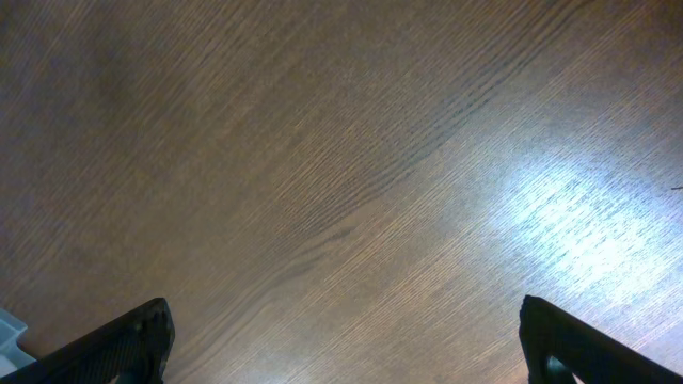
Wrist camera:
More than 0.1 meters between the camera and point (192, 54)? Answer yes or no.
yes

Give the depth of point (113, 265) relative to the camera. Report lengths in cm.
Point (113, 265) sits about 32.2 centimeters away.

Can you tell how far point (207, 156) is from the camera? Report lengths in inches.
The depth is 11.7 inches.

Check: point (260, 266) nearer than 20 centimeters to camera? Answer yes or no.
no

